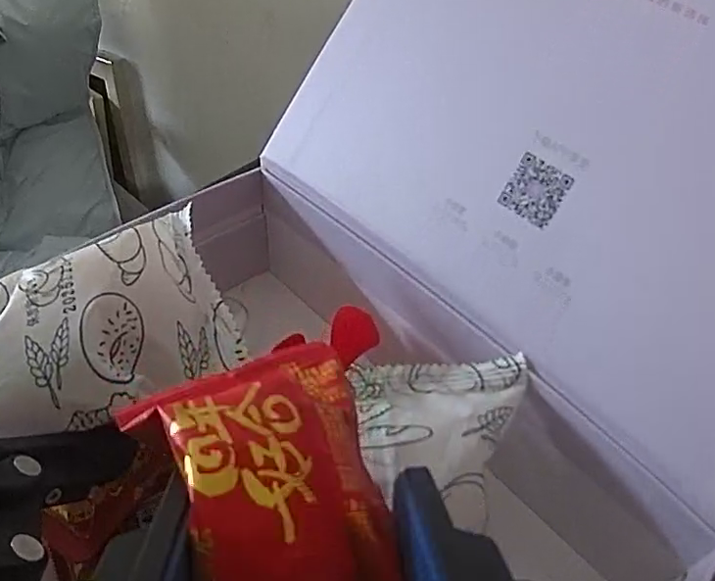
**Question:** Check: the point at (597,275) nearer than 0.09 m to camera?
**Answer:** Nope.

**Question:** Give me the depth of the point at (43,3). Measure in meters.
**Answer:** Roughly 0.569 m.

**Question:** Tell me the distance from the viewpoint to the point at (519,489). Measure in meters.
**Answer:** Roughly 0.198 m.

**Question:** Could you estimate how far the point at (537,268) is from the camera? Measure in meters.
**Answer:** Roughly 0.175 m.

**Question:** The point at (691,111) — depth? Measure in meters.
**Answer:** Roughly 0.152 m.

